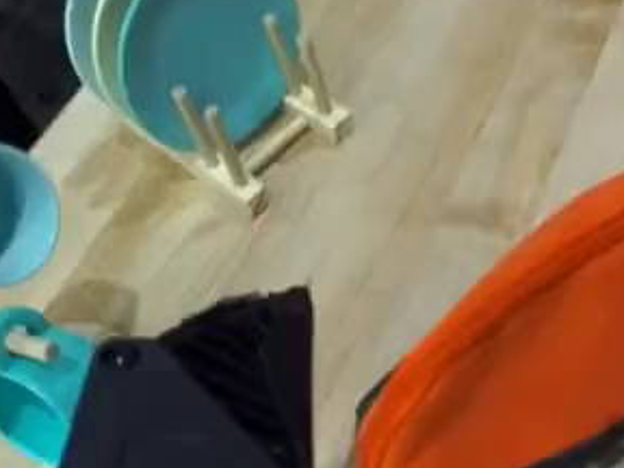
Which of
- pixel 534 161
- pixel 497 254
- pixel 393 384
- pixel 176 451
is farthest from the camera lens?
pixel 534 161

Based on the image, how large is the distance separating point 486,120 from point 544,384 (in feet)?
0.661

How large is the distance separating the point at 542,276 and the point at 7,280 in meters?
0.205

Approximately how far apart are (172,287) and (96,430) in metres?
0.307

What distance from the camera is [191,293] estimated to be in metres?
0.421

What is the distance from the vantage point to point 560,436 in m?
0.302

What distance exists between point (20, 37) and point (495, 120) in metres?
1.862

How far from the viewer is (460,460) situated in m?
0.292

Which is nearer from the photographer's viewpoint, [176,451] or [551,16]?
[176,451]

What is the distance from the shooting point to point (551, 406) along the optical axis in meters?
0.295

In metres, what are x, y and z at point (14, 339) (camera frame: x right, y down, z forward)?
(-0.115, 0.041, 0.303)

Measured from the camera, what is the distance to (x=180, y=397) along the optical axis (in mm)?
129

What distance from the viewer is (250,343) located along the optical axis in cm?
14.4

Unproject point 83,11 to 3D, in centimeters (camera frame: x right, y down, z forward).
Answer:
(-11.8, -11.5, 41.1)

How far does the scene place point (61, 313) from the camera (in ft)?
1.416

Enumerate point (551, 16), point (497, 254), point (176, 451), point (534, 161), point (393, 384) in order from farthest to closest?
point (551, 16) > point (534, 161) > point (497, 254) > point (393, 384) > point (176, 451)

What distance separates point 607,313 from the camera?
0.288 m

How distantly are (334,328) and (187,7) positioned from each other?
18.1 cm

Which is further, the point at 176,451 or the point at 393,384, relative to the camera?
the point at 393,384

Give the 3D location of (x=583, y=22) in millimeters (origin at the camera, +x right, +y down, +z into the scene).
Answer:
(165, -128, 480)

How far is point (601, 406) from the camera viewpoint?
0.989ft

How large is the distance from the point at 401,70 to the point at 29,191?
0.249 meters

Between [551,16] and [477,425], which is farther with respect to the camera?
[551,16]
